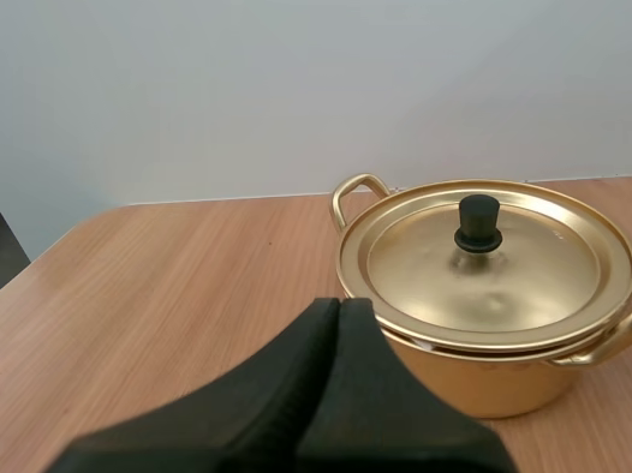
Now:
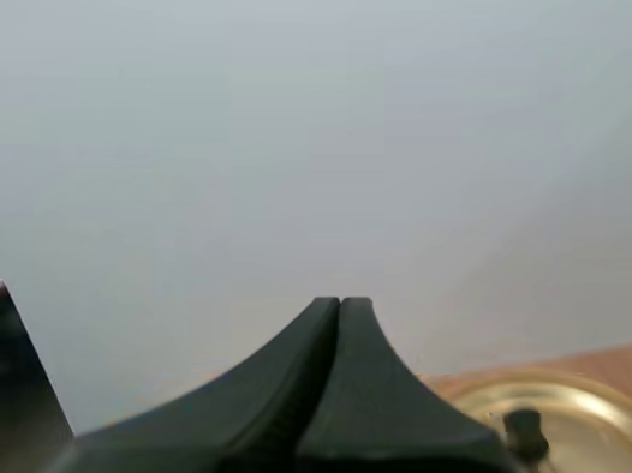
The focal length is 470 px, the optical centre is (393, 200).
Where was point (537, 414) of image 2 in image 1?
[495, 203]
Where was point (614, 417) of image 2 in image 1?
[572, 220]
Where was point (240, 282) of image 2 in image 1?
[185, 64]
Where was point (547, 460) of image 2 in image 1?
[498, 250]
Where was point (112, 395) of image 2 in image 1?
[44, 178]
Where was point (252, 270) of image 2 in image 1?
[199, 51]
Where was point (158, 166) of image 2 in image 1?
out of view
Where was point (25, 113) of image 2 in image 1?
out of view
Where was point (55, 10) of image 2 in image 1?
out of view
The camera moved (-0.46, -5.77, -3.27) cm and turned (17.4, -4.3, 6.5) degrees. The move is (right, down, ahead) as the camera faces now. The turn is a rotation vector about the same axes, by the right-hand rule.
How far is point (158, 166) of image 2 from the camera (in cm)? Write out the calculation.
Same point in image 1: out of view, so can't triangulate
Depth ≈ 47.9 cm
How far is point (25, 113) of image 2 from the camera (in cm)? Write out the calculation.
Same point in image 1: out of view, so can't triangulate
Depth ≈ 46.8 cm
